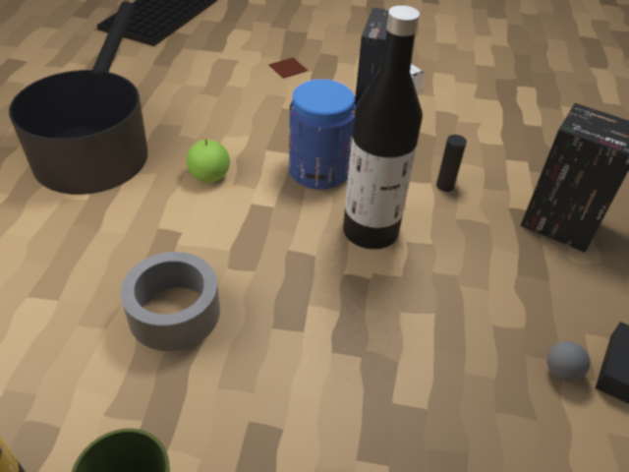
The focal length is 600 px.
### Camera distance of the bottle at 384,141 in inches?
26.0 in

### Tell me the distance from the viewpoint to the point at 288,278. Answer in inches.
29.3 in

### Compare the depth of the cylinder at 451,162 and the ball at 568,361. Which is farther?
the cylinder

### What depth does the camera see the box at 580,177 at in inches?
28.9 in

### Could you estimate how far the point at 511,231 is from the camera in inches?
32.2 in

### Of the point at 568,205 and the point at 39,373, which has the smaller depth?
the point at 39,373

### For this image, determine the depth of the point at 440,3. Answer in inches.
51.4 in

